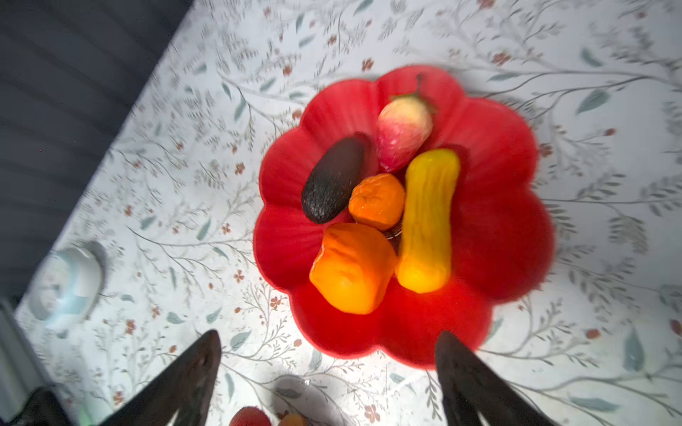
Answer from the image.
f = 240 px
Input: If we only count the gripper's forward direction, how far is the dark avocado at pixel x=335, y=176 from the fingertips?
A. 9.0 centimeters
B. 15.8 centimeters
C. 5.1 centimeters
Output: B.
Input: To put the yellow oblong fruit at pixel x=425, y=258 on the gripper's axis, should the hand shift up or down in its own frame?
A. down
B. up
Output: A.
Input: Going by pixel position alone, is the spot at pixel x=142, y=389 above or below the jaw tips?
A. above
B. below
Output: B.
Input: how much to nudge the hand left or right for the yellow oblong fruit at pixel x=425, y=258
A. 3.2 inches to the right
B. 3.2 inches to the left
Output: A.
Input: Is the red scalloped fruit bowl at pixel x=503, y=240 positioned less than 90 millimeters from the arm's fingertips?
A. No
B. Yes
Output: A.
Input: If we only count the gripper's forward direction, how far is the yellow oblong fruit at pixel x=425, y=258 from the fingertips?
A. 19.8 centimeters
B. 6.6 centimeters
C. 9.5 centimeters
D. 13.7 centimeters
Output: C.
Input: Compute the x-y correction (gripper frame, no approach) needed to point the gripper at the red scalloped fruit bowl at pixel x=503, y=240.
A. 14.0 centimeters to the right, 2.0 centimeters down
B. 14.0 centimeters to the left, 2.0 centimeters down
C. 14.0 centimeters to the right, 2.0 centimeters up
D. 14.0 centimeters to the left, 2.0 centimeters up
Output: A.
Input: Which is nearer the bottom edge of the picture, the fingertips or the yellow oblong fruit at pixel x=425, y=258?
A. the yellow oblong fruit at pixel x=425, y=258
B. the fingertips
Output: B.
